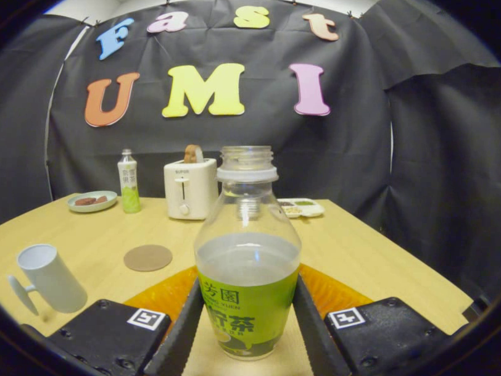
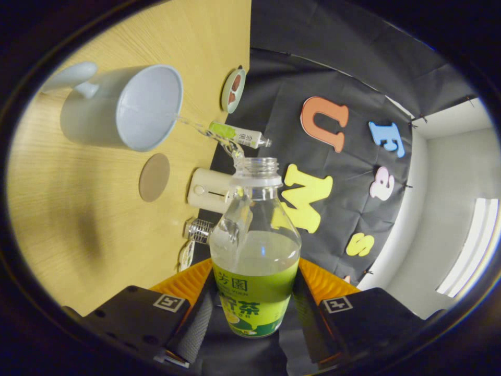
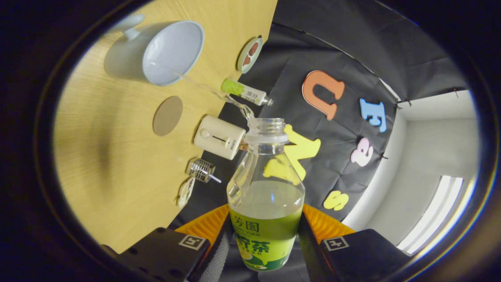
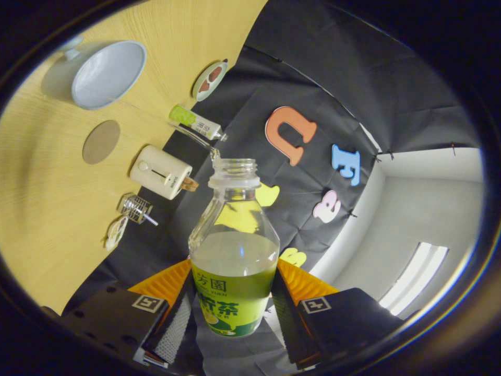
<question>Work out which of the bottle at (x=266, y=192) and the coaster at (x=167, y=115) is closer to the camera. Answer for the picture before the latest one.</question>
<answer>bottle</answer>
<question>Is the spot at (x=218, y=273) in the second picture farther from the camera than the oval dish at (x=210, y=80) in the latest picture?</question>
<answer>no</answer>
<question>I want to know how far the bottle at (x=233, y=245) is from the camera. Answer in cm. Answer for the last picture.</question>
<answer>9.1</answer>
